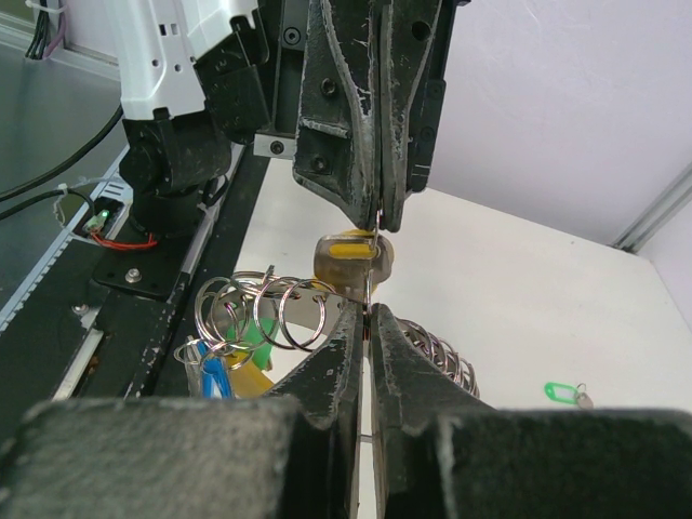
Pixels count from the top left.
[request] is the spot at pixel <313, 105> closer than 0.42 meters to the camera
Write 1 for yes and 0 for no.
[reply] 1
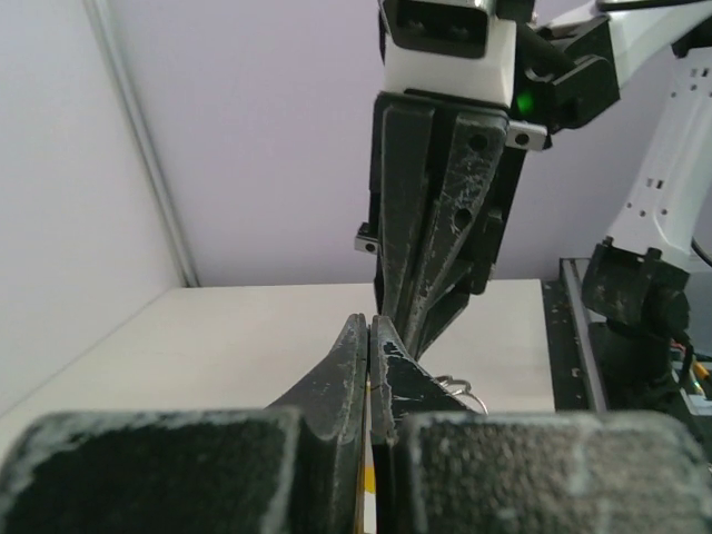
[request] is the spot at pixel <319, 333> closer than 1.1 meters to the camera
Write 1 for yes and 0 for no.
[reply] 1
